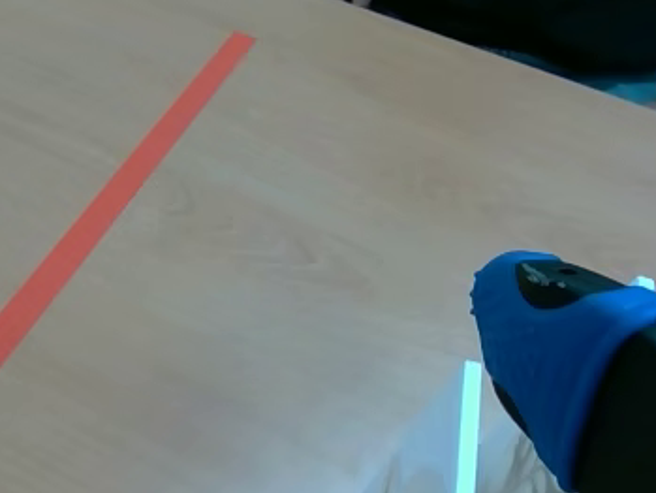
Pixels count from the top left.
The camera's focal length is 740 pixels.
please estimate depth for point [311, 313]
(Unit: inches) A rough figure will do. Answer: The depth is 17 inches.
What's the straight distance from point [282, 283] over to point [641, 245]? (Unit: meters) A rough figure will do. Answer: Close to 0.25 meters.
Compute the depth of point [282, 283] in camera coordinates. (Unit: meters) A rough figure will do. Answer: 0.43 meters, roughly.
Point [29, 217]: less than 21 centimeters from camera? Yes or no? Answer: No
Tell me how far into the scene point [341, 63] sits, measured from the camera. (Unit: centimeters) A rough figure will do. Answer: Its depth is about 58 centimeters.
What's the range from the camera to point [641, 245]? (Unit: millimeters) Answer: Its depth is about 521 millimeters.
